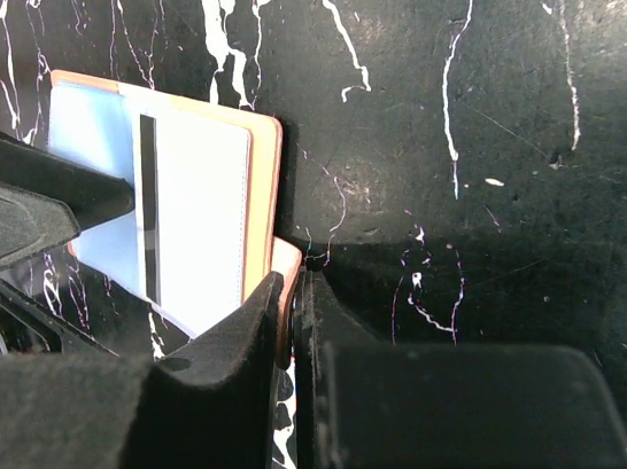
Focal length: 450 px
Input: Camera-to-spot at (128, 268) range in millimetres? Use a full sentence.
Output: Seen from the camera, the spot at (128, 268) lies at a depth of 223 mm.
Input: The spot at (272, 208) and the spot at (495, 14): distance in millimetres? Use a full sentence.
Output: The spot at (495, 14) lies at a distance from the spot at (272, 208) of about 87 mm.
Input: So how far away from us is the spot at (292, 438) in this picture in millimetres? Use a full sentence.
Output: From the viewpoint of this photo, the spot at (292, 438) is 188 mm away.
